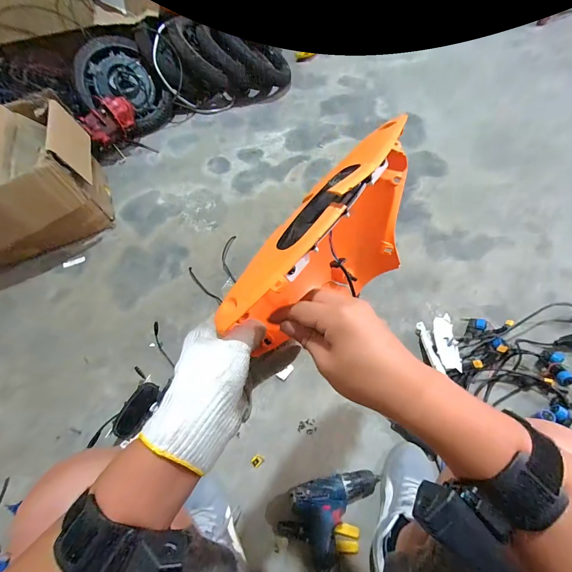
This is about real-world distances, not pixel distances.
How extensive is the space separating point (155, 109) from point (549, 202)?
1542 millimetres

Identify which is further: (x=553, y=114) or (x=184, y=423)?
(x=553, y=114)

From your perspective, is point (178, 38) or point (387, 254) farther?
point (178, 38)

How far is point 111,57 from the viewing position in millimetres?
1212

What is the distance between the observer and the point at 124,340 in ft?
2.795

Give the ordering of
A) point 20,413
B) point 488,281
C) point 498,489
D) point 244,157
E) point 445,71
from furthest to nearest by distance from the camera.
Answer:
point 445,71, point 244,157, point 488,281, point 20,413, point 498,489

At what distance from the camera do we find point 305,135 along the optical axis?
123.5 centimetres

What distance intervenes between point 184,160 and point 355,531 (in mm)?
1307

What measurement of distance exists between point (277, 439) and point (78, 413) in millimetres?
514

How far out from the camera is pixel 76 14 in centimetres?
127.3

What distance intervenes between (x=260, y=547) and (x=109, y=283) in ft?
2.612

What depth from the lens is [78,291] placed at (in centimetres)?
90.2

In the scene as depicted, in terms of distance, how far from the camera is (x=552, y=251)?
0.907 metres

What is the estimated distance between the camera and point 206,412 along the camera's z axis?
0.232 meters

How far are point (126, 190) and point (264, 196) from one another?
1.685ft

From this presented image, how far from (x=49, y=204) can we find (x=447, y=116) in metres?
1.499

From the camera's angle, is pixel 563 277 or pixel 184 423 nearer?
pixel 184 423

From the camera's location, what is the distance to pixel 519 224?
0.975m

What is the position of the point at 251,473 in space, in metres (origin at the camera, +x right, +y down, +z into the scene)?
(-0.076, 0.415, 0.660)

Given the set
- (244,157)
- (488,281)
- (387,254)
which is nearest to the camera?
(387,254)

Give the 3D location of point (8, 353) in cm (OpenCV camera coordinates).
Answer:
(-70.4, 17.1, 76.0)

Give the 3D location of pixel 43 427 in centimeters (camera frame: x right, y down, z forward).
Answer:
(-60.9, 35.5, 75.2)

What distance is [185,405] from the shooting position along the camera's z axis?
0.236 m
